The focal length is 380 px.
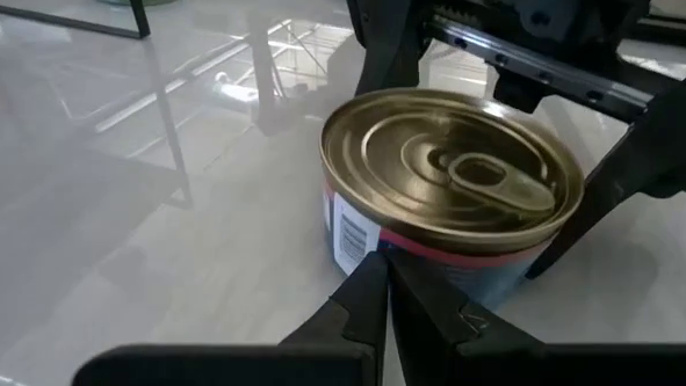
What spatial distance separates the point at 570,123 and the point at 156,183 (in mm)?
249

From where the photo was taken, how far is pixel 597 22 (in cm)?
12.6

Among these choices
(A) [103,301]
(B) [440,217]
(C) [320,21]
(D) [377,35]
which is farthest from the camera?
(C) [320,21]

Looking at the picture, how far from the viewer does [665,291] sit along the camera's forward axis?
0.140 m

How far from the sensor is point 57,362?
10.9cm

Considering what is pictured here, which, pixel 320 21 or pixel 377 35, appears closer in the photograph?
pixel 377 35

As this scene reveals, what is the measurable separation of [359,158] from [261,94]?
0.150 meters

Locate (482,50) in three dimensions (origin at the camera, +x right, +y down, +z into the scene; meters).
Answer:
(0.056, -0.058, 0.150)

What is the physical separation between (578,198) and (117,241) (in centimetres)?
15.9

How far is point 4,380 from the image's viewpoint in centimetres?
10.5

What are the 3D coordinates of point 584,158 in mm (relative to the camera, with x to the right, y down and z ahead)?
(141, -20, 213)

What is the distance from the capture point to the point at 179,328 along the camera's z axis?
0.119 metres

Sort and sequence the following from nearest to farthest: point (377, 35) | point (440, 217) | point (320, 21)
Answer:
point (440, 217), point (377, 35), point (320, 21)

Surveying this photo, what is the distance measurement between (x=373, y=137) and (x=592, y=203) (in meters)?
0.076

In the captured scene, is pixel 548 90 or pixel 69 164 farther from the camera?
pixel 69 164

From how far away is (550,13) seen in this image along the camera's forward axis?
13.1cm

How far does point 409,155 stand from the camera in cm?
12.2

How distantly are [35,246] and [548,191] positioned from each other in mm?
180

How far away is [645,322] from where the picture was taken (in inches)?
5.10

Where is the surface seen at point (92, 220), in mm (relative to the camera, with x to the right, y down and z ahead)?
(-100, 11, 152)

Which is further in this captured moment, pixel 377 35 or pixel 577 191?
pixel 377 35

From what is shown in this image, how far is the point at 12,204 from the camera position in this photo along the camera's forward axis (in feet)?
0.515

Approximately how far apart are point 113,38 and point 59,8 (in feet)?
0.318
